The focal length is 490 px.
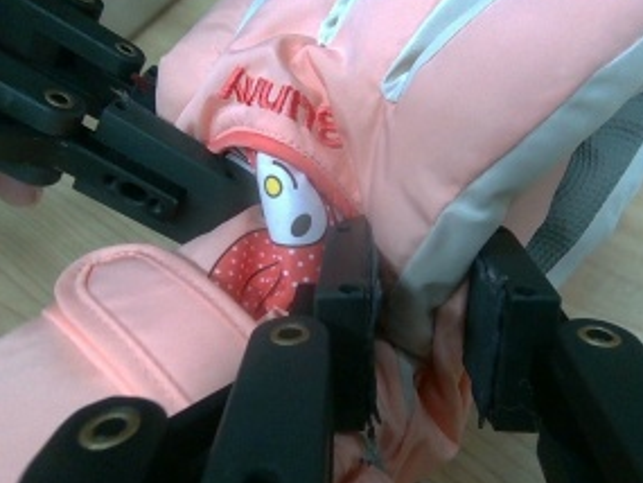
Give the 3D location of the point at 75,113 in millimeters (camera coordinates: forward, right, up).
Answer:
(106, -51, 26)

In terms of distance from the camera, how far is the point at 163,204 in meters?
0.097

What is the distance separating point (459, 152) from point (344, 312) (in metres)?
0.032

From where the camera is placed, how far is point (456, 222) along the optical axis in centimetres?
8.1

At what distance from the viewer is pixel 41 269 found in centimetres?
21.5

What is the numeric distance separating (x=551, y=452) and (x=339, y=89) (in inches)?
2.77

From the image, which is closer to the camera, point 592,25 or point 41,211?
point 592,25

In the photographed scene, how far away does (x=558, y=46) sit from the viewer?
0.067 m

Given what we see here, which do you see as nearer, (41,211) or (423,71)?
(423,71)

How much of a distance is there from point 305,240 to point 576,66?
5.5 centimetres

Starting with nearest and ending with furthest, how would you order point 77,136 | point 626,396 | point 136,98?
point 626,396
point 77,136
point 136,98

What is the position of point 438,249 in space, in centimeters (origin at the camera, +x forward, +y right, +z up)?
(8.5, 2.1, -0.1)

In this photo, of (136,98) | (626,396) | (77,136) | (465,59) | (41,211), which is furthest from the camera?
(41,211)

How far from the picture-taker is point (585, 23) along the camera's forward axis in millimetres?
65

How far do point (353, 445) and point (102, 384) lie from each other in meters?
0.041

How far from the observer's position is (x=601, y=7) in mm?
64

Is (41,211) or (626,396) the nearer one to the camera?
(626,396)

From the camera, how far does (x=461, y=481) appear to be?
141 mm

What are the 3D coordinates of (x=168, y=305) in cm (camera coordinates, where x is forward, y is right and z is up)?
(8.9, -2.7, -1.1)

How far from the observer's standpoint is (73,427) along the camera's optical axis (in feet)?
0.182

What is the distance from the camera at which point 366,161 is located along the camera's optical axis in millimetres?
92
